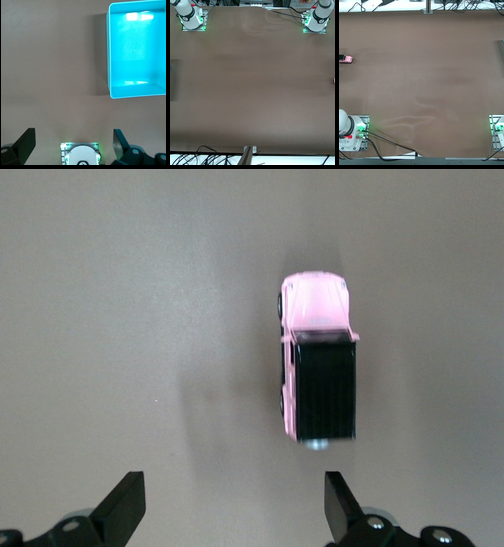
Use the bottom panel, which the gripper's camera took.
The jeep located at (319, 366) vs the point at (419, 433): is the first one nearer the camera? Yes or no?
yes
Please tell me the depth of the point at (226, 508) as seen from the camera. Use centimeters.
about 26.1 cm
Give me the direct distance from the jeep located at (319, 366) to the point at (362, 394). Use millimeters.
about 93 mm
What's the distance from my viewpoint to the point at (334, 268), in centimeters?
about 23.8 cm
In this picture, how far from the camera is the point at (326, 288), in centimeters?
about 19.9 cm
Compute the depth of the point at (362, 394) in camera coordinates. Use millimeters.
about 251 mm
